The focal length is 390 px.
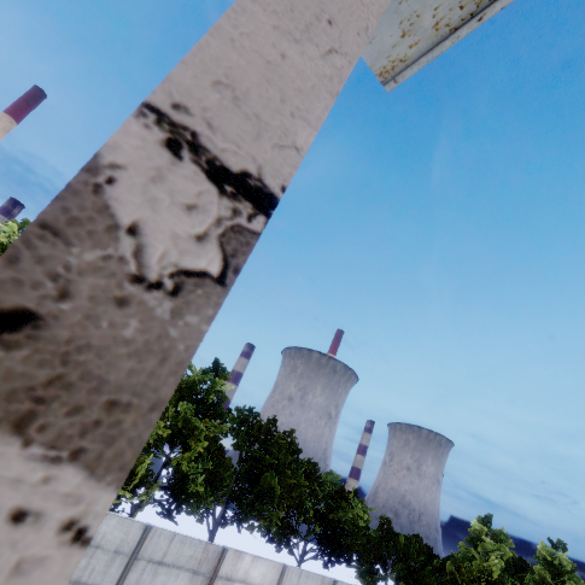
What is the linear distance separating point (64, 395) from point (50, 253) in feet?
0.67

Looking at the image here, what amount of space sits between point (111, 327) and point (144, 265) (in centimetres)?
11

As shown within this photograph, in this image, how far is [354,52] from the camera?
1107 millimetres

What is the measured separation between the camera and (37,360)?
56 centimetres

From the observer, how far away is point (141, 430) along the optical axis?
0.61 metres

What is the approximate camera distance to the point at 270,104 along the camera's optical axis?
2.92 feet

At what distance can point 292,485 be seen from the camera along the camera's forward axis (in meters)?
18.3

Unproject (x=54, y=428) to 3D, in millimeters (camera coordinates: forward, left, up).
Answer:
(551, 326, -190)

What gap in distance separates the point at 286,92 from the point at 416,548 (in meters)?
30.5

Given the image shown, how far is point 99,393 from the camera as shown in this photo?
1.94 feet

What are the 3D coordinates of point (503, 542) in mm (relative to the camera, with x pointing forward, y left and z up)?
(27636, -16369, -19390)

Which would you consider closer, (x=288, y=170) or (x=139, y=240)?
(x=139, y=240)

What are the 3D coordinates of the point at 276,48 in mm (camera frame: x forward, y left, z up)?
(932, 32, 560)

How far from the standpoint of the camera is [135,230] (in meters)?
0.67

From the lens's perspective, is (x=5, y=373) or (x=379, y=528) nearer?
(x=5, y=373)

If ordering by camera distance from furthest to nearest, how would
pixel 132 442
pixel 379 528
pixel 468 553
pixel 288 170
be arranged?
1. pixel 468 553
2. pixel 379 528
3. pixel 288 170
4. pixel 132 442

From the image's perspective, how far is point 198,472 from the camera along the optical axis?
1658cm

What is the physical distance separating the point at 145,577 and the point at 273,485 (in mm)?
6665

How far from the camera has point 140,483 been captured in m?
16.1

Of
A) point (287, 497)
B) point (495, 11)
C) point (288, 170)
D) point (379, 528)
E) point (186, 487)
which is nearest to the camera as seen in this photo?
point (288, 170)

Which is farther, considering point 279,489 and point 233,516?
point 233,516

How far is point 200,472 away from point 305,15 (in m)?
18.0

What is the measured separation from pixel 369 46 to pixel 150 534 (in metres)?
14.6
